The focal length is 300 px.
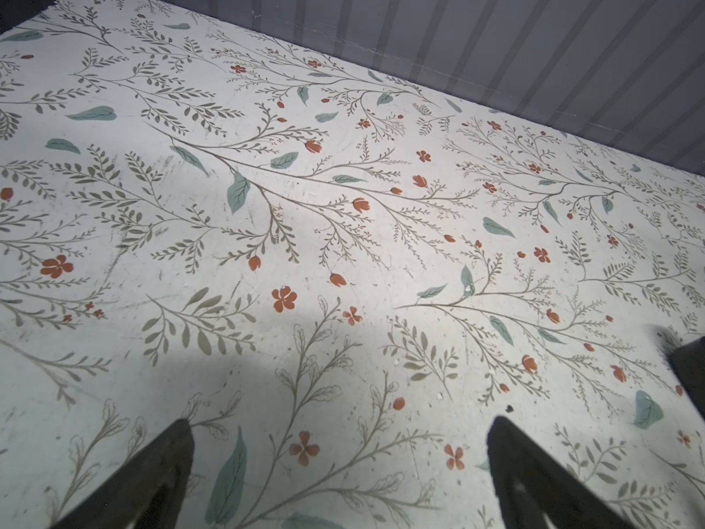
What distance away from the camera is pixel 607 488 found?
0.183m

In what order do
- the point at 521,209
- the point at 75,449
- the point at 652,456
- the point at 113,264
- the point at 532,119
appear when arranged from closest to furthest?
the point at 75,449 < the point at 113,264 < the point at 652,456 < the point at 521,209 < the point at 532,119

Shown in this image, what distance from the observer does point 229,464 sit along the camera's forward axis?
139mm

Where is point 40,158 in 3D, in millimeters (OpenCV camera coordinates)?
(-213, -67, 194)

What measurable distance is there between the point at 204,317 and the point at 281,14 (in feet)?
1.314

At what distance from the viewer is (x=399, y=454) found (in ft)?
0.530

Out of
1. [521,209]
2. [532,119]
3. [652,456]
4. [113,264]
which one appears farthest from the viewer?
[532,119]

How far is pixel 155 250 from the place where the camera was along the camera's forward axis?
183 mm

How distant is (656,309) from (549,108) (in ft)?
1.027

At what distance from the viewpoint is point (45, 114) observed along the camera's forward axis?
0.705 feet

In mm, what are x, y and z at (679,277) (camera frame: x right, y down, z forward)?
(332, 12, 319)

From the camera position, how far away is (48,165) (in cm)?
19.4

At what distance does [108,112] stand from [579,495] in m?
0.337

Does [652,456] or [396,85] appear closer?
[652,456]

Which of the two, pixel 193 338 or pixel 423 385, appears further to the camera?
pixel 423 385

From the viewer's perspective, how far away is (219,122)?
0.261m

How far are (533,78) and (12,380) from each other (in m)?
0.587

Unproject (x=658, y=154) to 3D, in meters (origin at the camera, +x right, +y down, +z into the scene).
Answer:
(0.493, -0.166, 0.507)

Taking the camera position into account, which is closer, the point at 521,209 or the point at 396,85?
the point at 521,209

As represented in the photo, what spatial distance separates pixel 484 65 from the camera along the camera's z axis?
0.421 m

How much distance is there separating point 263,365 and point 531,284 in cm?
22.2

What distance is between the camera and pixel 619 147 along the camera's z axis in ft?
1.646

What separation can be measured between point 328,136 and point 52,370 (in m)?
0.254
